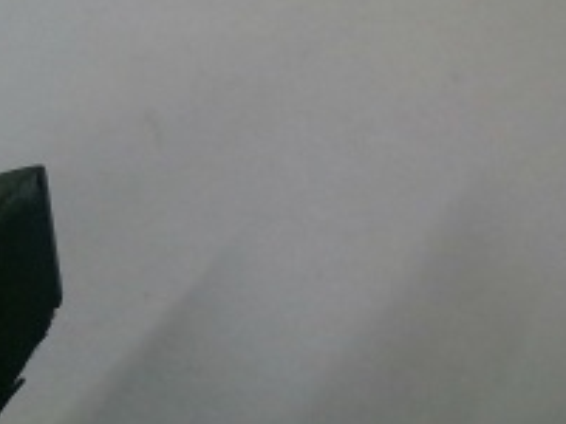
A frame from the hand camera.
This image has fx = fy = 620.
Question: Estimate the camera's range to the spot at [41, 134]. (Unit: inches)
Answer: 5.8

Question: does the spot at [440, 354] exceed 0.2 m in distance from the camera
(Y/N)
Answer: N

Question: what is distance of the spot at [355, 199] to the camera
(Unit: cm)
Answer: 14.0

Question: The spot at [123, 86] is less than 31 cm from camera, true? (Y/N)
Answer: Y

